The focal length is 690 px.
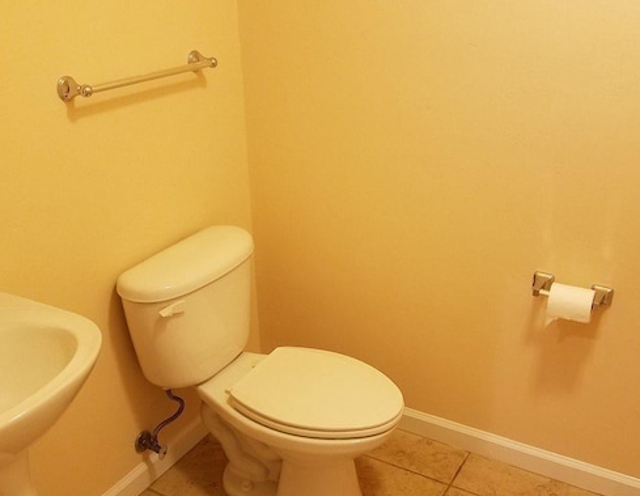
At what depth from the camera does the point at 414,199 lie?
201 cm

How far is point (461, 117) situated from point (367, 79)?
0.29m

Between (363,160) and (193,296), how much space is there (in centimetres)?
65

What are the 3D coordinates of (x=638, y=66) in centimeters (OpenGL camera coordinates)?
(73, 42, -161)

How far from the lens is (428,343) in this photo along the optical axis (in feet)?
7.10

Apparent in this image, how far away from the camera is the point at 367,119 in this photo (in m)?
2.00

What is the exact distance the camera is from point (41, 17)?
4.94 ft

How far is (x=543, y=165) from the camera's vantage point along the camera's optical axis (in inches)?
70.8

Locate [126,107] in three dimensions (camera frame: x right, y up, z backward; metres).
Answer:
(-0.50, 0.36, -1.75)

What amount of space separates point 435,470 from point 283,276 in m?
0.80

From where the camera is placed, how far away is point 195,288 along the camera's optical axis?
70.5 inches

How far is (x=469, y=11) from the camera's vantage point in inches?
69.3

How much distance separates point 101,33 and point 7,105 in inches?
12.4

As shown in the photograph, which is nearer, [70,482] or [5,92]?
[5,92]

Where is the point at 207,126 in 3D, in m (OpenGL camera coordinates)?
(-0.34, 0.36, -2.04)

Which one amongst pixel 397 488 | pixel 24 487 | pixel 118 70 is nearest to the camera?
pixel 24 487

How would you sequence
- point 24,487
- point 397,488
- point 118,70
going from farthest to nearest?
point 397,488, point 118,70, point 24,487

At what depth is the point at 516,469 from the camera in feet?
7.04

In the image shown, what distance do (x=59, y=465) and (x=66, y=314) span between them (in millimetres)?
558

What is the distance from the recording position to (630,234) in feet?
5.74

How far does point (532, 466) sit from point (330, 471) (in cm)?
68

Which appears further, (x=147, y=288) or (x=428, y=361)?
(x=428, y=361)

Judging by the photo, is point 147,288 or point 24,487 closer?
point 24,487
